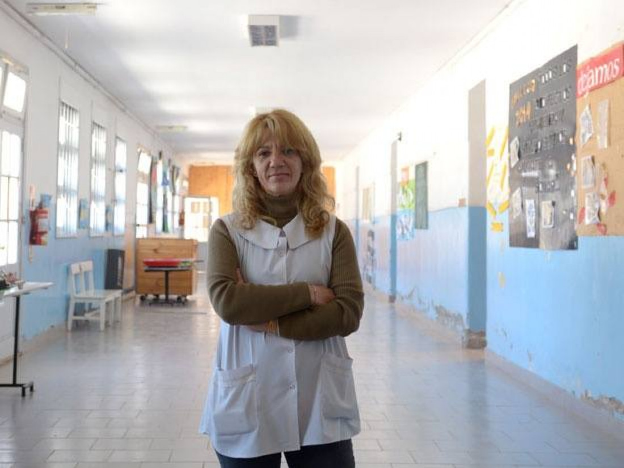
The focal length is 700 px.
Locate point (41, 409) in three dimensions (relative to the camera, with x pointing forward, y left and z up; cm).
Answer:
(464, 180, -117)

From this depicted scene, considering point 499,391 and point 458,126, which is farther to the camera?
point 458,126

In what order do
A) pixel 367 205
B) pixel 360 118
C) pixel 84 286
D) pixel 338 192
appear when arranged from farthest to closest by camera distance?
pixel 338 192 → pixel 367 205 → pixel 360 118 → pixel 84 286

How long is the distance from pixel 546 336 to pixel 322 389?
13.2 ft

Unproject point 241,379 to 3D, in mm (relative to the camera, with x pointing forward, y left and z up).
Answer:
(1661, 168, -346)

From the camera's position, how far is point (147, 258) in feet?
40.3

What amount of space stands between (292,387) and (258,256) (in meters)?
0.33

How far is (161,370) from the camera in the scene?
605cm

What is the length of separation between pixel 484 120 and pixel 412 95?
284 cm

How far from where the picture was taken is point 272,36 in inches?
273

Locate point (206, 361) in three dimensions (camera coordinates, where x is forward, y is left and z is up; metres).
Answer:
(6.54, 0.99, -1.19)

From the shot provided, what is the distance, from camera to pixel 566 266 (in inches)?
193

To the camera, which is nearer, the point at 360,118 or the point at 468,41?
the point at 468,41

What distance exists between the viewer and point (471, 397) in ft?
17.0

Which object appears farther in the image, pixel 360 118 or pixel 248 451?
pixel 360 118

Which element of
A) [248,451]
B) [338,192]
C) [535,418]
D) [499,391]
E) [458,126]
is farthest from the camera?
[338,192]

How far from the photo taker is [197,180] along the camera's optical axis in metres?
22.3

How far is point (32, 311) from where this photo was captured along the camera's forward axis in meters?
7.18

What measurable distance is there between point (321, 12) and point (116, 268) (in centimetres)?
578

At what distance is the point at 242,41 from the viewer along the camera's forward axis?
739cm

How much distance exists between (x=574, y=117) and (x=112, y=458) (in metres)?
3.64

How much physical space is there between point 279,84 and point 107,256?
3.70m

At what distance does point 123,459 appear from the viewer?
143 inches
